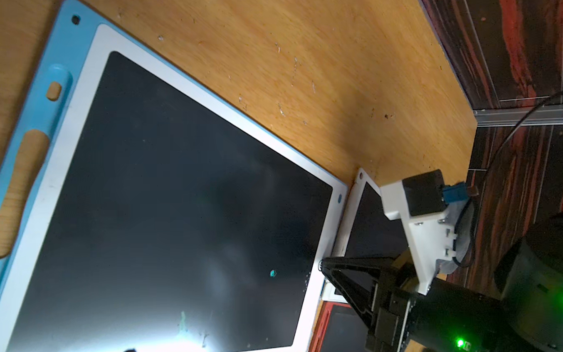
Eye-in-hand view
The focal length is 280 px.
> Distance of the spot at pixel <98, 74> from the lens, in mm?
Close to 157 millimeters.
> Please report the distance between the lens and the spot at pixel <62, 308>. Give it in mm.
147 millimeters or so.
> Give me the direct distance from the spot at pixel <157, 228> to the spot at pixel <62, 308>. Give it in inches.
Close to 2.5 inches.
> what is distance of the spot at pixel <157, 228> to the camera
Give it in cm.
It's roughly 18.3 centimeters from the lens.
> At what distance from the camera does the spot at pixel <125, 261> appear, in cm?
I'd estimate 16.9 centimeters.
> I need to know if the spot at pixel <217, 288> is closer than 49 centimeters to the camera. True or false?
True.
